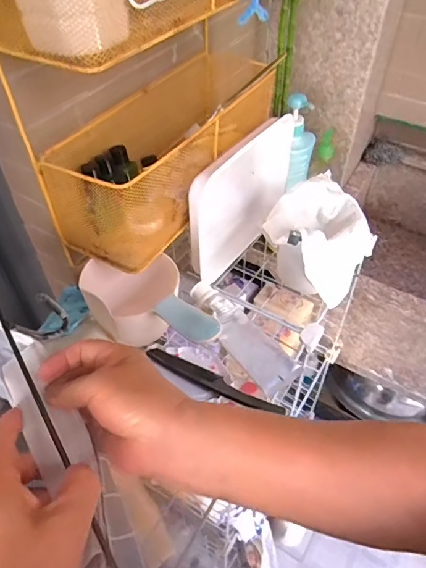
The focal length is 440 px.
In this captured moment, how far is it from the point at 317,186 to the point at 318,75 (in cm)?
32.3

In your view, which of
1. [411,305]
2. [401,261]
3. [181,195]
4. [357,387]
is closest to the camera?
[181,195]

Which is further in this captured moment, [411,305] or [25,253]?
[411,305]

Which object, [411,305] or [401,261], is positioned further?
[401,261]

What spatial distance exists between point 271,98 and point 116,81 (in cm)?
36.1

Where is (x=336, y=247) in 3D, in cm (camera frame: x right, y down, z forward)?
(15.1, -4.4, 54.0)

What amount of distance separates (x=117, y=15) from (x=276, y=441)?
0.342 meters

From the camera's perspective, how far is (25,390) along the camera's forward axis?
0.326 metres

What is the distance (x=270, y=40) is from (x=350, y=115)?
0.647 ft

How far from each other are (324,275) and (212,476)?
31.5 cm

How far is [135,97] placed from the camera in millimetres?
566

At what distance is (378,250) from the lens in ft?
3.748

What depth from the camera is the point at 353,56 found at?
2.423 feet

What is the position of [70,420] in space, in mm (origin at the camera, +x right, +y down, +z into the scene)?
(-105, 101, 326)

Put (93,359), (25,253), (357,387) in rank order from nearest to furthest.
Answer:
1. (93,359)
2. (25,253)
3. (357,387)

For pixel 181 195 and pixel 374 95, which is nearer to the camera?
pixel 181 195

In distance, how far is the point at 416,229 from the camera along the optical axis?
3.722 feet

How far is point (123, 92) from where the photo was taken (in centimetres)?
55.1

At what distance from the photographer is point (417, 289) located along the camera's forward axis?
103.7 centimetres

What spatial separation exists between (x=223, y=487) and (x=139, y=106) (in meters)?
0.477

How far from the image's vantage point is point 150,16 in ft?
1.221

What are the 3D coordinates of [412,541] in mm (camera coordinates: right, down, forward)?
(129, 166, 285)

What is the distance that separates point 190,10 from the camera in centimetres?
41.2
